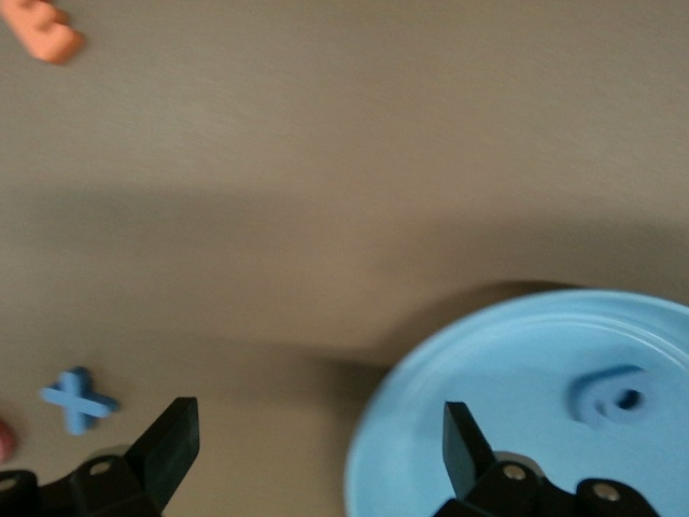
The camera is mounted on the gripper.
The blue plate at 530,361 is the target; the vertical direction the orange letter at 34,21 needs to travel in the image is down.
To reach the orange letter at 34,21, the blue plate at 530,361 would have to move horizontally in the image, toward the left.
